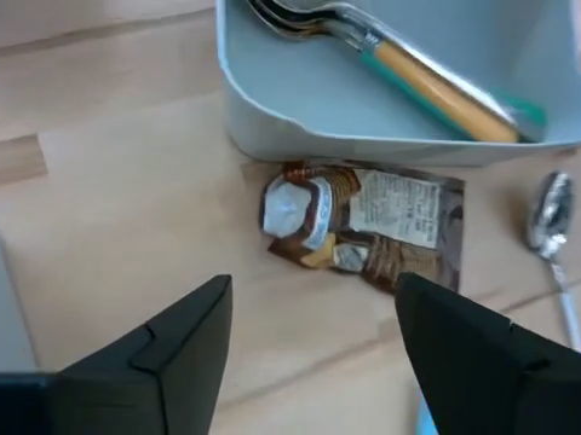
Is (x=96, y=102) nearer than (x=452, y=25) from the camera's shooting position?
Yes

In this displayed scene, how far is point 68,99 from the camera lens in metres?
0.203

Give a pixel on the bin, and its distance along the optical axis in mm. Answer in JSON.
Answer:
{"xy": [375, 115], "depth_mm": 234}

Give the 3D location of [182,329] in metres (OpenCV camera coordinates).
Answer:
(-0.020, 0.021, 0.072)

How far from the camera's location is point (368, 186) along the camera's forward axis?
0.218 metres

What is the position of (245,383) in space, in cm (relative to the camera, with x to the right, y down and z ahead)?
(-2.4, 8.7, 20.3)

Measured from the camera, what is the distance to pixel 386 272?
0.217m

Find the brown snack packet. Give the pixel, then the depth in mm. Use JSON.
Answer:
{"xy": [366, 227], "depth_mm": 212}

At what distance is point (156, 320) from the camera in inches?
2.97

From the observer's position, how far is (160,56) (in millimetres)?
216

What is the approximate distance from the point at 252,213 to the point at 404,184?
0.297 feet

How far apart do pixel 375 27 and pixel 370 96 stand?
3.7cm

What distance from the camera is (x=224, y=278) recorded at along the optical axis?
10.4cm

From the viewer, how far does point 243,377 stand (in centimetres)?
20.4

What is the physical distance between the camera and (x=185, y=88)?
0.216 m

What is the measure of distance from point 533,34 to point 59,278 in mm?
299

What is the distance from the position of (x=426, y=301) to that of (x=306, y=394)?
0.474ft

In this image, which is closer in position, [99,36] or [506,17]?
[99,36]
